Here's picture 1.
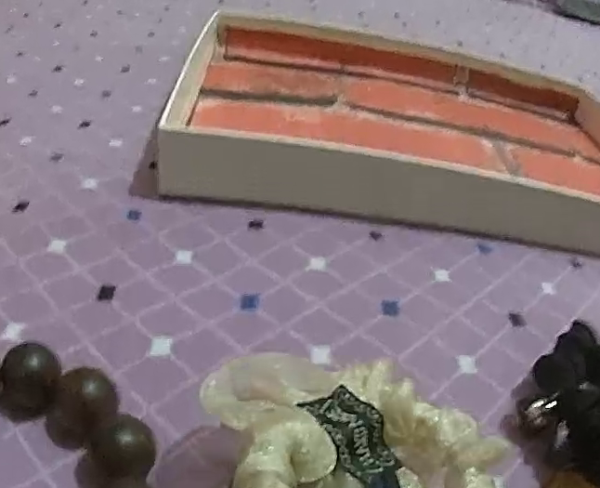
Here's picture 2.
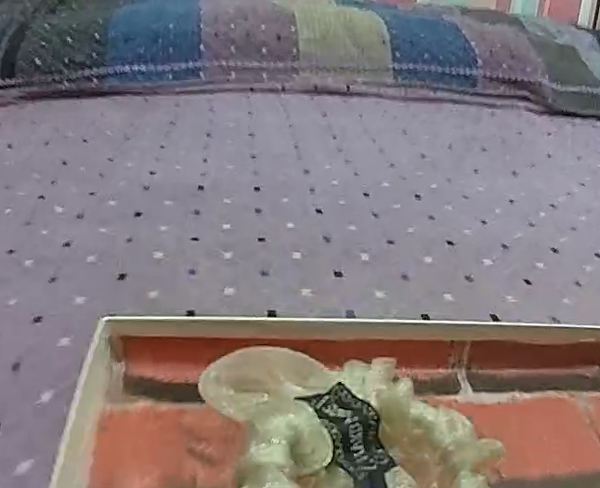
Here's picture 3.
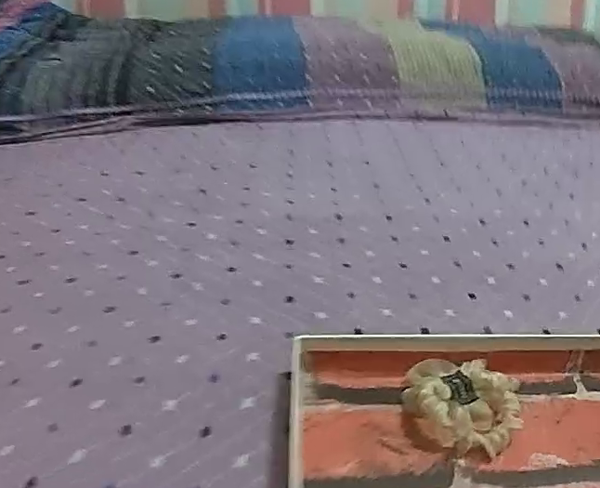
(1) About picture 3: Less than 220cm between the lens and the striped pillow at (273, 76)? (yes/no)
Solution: yes
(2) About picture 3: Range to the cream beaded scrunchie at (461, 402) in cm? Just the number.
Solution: 33.9
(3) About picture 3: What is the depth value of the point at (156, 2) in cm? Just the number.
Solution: 153.6
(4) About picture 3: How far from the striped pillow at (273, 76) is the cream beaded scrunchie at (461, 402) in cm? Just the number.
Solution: 79.4
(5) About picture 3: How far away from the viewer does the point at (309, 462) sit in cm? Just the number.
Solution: 32.1
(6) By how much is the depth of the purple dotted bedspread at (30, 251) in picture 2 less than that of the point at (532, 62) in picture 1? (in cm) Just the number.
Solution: 18.7
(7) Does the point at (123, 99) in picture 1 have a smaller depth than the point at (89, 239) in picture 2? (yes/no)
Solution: yes
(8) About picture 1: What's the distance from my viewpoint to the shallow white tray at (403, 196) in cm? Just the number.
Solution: 26.3
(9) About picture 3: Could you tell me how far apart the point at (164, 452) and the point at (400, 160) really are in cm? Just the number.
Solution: 59.0
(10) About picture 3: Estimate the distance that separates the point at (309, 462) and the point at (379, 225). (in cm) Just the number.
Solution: 32.9
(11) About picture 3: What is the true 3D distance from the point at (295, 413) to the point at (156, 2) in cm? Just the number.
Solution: 152.2
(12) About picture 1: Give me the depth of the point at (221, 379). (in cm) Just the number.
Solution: 13.5
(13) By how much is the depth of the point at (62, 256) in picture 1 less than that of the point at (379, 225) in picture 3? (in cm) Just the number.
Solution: 38.9
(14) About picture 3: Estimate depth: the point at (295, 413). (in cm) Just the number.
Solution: 31.3
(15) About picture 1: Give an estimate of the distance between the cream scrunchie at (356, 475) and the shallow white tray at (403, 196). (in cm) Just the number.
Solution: 17.4
